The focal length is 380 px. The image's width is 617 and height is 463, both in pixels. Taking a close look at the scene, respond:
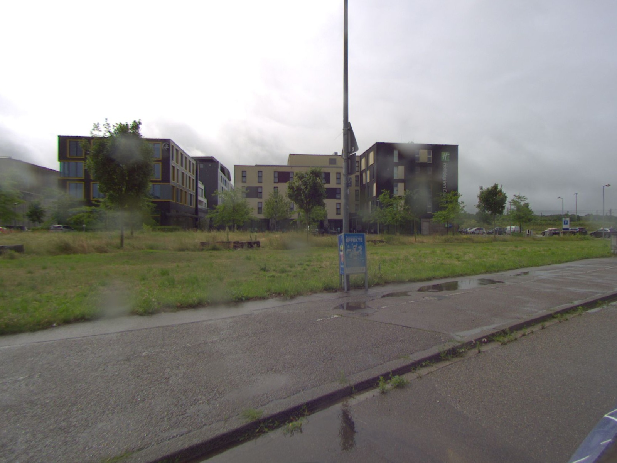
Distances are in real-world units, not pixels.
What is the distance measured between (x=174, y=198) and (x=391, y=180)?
128ft

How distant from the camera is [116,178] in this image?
1917 cm

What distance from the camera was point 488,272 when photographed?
12319 mm

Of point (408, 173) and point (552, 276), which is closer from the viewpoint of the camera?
point (552, 276)

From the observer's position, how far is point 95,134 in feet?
61.9

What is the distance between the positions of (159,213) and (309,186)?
46.9 m

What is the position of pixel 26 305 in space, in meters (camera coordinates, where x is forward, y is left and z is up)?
(6.04, 4.44, -1.11)

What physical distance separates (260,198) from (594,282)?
227 ft

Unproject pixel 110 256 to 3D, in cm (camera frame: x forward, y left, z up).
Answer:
(1638, 845, -104)

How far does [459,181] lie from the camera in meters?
70.6

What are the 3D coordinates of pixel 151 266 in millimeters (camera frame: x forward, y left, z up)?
(12460, 5094, -1094)

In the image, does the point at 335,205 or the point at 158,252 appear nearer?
the point at 158,252

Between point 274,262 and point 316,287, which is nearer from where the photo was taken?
point 316,287

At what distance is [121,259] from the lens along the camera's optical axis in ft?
50.9

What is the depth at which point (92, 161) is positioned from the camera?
18.3m

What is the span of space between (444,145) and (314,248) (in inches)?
2170

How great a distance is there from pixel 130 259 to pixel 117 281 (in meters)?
6.33

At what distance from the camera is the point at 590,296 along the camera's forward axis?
786 centimetres

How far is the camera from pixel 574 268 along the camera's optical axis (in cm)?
1330

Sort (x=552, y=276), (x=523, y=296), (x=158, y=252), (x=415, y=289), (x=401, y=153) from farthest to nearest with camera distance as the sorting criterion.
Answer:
(x=401, y=153) > (x=158, y=252) > (x=552, y=276) > (x=415, y=289) > (x=523, y=296)

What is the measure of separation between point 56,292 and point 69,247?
39.0 feet

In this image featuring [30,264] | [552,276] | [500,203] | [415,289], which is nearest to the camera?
[415,289]

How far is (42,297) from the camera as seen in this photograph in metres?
6.78
